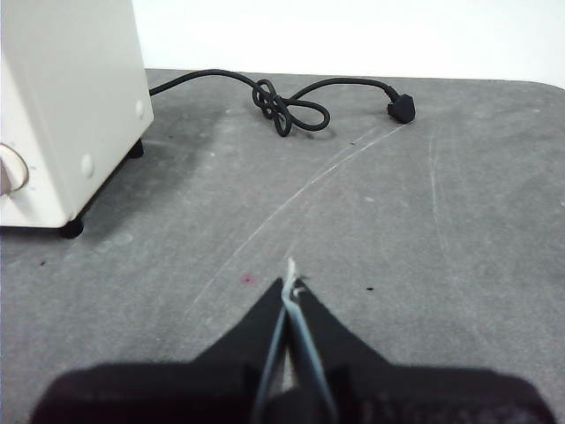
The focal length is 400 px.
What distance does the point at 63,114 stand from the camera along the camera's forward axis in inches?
10.89

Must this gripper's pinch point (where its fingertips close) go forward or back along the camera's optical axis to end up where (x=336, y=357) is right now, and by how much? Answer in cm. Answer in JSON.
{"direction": "back", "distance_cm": 5.3}

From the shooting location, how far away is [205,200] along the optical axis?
376 millimetres

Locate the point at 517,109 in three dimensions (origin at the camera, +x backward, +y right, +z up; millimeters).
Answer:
(-586, 334, 149)

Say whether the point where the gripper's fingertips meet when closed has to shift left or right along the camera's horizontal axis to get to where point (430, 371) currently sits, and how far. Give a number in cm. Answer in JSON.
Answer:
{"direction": "right", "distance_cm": 2.0}

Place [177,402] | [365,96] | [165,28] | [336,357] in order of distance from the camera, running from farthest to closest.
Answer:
[165,28], [365,96], [336,357], [177,402]

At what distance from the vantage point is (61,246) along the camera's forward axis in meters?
0.316

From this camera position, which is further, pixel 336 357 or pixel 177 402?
pixel 336 357

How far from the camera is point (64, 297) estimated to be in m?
0.273

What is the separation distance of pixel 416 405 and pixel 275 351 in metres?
0.046

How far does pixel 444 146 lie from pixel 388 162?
8.8 cm

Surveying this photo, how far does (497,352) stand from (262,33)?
61.8 centimetres

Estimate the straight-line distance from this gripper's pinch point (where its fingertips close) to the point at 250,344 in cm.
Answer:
5.0

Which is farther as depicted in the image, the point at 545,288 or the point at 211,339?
the point at 545,288

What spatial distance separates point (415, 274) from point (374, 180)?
0.138m

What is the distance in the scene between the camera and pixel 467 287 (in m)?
0.288

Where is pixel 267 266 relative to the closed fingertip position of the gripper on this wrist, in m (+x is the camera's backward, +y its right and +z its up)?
(-0.169, -0.017, -0.016)

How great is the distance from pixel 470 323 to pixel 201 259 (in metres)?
0.195

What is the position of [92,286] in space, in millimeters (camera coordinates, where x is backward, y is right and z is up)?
(-281, -139, -53)

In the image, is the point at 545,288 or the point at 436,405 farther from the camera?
the point at 545,288

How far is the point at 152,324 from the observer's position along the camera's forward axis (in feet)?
0.839

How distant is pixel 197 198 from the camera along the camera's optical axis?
0.378 meters

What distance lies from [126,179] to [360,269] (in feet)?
0.828

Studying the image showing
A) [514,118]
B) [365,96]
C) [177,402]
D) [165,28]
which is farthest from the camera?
[165,28]

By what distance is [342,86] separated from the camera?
2.172ft

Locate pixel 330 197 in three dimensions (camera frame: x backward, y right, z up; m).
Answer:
(-0.383, 0.040, 0.013)

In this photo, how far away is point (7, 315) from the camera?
0.258 metres
